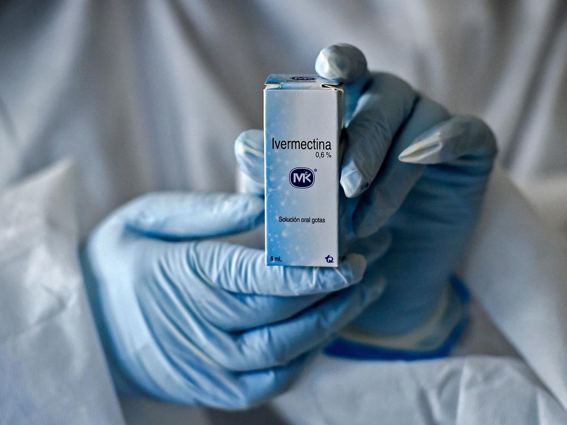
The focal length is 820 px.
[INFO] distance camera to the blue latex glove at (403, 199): 35.5 cm.
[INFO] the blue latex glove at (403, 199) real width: 10.9 cm.
